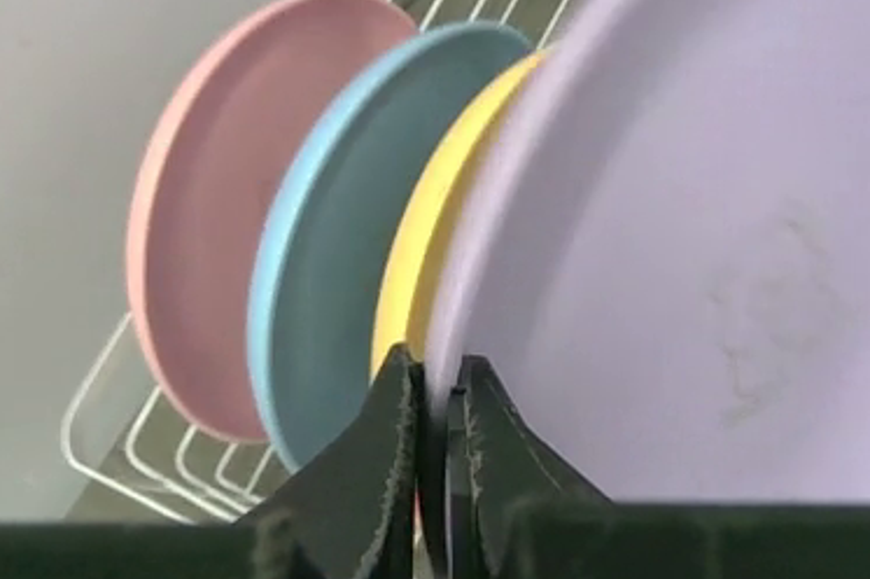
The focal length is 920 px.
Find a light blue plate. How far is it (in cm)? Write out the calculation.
Position in the image: (355, 171)
Edges: (261, 418), (449, 26)
Span in pixels = sqrt((449 - 261)**2 + (418 - 26)**2) = 435 px
Physical span ~ 15.4 cm
Distance from the camera = focal length * physical span / span in pixels = 920 * 15.4 / 435 = 32.6 cm
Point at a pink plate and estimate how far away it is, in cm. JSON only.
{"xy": [241, 113], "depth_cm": 35.6}
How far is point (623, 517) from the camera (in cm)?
3.5
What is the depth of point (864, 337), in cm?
20.9
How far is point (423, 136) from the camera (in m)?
0.349
